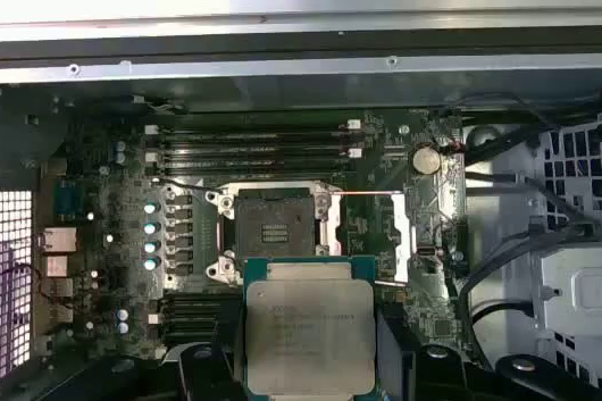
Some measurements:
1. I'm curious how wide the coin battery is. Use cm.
Around 2.2 cm.
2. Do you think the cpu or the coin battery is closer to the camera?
The cpu.
